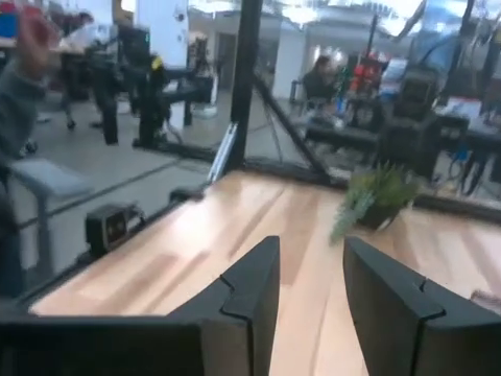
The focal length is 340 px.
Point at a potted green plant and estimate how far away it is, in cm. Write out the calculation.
Location: (381, 192)
Edge pixels: (338, 212), (418, 184)
Span in the image = sqrt((418 - 338)^2 + (212 - 184)^2) = 85 px
Real span ≈ 14.6 cm
Depth = focal length * real span / span in the image = 340 * 14.6 / 85 = 58.4 cm
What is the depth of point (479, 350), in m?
0.04
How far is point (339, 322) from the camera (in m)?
0.37
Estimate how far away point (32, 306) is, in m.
0.33
